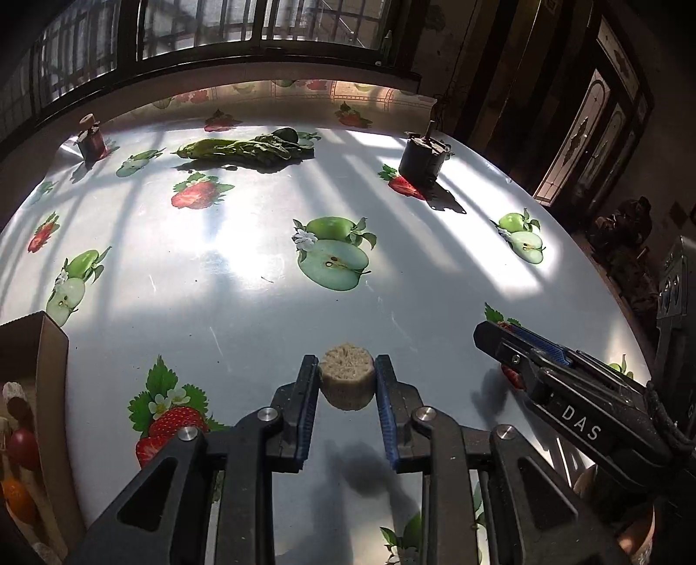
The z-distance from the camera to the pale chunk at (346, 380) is 106 millimetres.
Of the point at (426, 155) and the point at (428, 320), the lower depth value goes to the point at (428, 320).
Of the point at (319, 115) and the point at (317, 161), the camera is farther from the point at (319, 115).
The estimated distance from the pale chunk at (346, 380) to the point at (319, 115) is 522 millimetres.
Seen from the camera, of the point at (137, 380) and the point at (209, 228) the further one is the point at (209, 228).
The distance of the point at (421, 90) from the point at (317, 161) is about 1142 millimetres.
